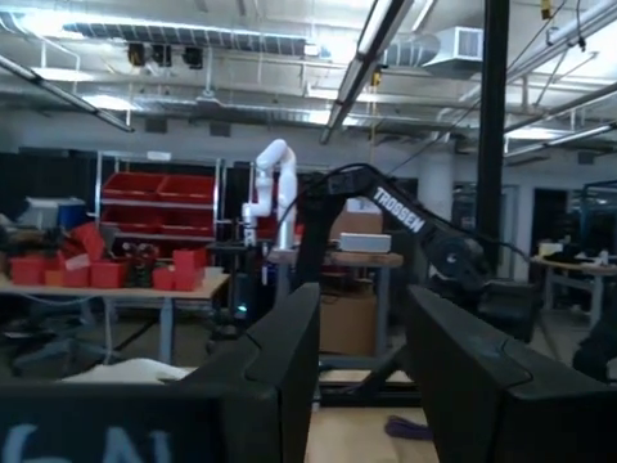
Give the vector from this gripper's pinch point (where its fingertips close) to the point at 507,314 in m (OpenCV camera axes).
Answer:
(0.244, 0.089, 0.420)

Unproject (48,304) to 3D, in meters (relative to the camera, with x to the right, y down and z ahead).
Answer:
(-2.134, 0.598, 3.512)

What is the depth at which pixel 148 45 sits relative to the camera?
13.260ft

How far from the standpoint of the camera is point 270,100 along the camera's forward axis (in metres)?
4.923

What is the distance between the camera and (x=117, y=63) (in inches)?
173.02

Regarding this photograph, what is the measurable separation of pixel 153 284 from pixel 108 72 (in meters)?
3.104

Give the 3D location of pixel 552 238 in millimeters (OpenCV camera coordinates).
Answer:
(3158, 92, 5195)

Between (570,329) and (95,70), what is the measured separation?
18.812 ft

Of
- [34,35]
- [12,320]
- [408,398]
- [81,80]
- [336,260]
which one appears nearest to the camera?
[408,398]

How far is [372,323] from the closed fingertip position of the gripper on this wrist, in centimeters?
244.2

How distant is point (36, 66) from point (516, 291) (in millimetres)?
5073

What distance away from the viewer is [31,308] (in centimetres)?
352.5

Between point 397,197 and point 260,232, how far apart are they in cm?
205.2

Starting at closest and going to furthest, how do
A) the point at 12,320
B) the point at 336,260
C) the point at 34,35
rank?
the point at 336,260 < the point at 12,320 < the point at 34,35

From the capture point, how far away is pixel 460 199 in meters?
5.425

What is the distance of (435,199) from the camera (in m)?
5.437

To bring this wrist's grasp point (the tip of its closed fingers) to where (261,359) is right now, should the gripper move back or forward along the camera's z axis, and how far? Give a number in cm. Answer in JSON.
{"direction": "back", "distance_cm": 4.3}

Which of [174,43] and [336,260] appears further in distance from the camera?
[174,43]

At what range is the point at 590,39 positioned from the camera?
3.602 metres

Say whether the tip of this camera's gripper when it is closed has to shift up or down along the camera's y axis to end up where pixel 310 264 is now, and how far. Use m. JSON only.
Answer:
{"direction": "down", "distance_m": 0.037}

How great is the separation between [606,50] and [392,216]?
4.442 metres

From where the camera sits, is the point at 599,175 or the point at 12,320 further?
the point at 599,175

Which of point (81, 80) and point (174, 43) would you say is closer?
point (174, 43)

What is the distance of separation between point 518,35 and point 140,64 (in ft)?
11.978

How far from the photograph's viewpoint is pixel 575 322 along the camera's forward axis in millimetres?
4634

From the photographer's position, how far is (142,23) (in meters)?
3.549

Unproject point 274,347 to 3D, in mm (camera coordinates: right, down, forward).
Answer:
(-6, 19, 70)
